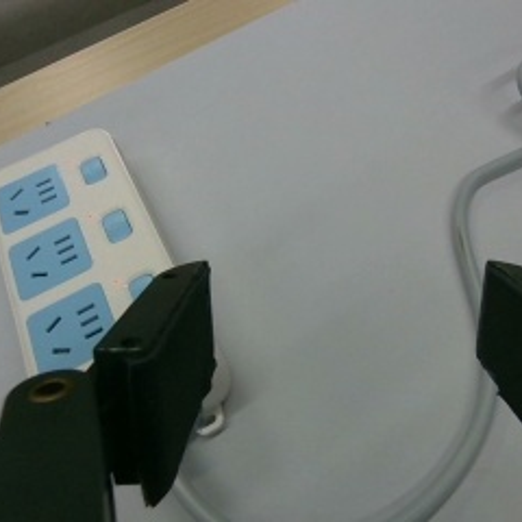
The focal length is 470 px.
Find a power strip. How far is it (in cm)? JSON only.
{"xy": [59, 255], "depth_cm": 21.7}
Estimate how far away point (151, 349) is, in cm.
7.1
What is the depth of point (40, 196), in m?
0.239
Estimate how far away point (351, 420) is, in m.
0.196
